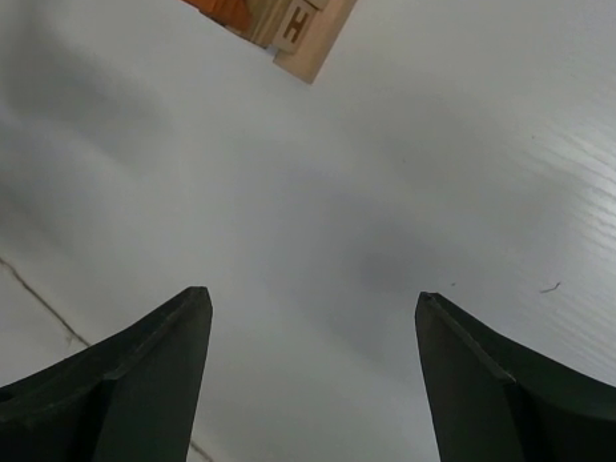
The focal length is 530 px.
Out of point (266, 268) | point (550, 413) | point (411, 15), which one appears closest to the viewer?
point (550, 413)

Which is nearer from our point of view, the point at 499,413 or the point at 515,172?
the point at 499,413

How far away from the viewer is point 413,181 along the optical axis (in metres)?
0.30

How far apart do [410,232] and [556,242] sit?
7.8 centimetres

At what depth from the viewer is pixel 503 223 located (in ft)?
0.92

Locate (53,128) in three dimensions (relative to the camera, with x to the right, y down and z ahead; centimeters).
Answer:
(-20.5, -8.3, 42.3)

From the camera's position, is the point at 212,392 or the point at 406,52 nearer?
the point at 406,52

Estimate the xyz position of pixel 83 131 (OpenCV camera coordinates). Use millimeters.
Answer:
(-175, -78, 409)

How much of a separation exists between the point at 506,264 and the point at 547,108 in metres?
0.08

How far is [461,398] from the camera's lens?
4.11 inches

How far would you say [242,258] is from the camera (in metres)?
0.35

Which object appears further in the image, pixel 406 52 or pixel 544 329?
pixel 406 52

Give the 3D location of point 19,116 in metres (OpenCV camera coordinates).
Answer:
(-0.242, -0.096, 0.441)

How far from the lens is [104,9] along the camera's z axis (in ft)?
1.29

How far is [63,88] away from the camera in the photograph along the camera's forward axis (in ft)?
1.36

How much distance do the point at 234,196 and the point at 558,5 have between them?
218 millimetres

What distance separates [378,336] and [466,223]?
0.280 feet

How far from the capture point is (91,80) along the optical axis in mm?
403

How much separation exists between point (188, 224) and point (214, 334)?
79 mm

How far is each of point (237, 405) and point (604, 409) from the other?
1.056ft

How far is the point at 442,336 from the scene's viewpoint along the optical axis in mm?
121

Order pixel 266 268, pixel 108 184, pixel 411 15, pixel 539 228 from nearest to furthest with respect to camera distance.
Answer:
pixel 539 228, pixel 411 15, pixel 266 268, pixel 108 184

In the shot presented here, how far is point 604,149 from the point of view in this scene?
0.26m
